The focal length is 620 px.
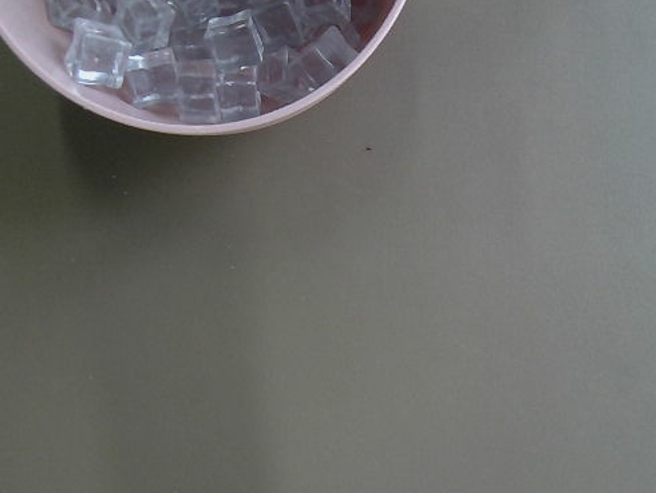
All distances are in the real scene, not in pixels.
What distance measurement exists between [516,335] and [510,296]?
0.90 inches

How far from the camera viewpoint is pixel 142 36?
1.004 feet

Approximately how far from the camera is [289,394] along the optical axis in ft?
1.176

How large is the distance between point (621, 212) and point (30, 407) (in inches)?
14.25

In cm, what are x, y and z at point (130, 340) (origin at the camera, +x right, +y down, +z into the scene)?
(-11.4, 5.5, 36.1)

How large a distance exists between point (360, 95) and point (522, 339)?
17.1 centimetres

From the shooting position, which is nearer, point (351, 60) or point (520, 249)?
point (351, 60)

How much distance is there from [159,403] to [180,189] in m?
0.125

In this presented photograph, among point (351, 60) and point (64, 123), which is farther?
point (64, 123)

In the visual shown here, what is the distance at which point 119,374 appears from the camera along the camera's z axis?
0.361 meters

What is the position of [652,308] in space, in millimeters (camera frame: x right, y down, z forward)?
(191, 36, 355)

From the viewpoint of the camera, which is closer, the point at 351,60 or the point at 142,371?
the point at 351,60

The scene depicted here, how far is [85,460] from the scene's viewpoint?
1.181 feet

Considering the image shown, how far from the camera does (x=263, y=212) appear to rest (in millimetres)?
361

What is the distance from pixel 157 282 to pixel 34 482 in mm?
136

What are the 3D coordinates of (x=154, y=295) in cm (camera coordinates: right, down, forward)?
(-10.0, 2.8, 36.1)

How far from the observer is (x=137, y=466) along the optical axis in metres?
0.359

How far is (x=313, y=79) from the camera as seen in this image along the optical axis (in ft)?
0.962

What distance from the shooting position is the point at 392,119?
0.361 meters

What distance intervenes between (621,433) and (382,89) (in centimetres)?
24.6

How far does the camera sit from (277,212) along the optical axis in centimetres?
36.1
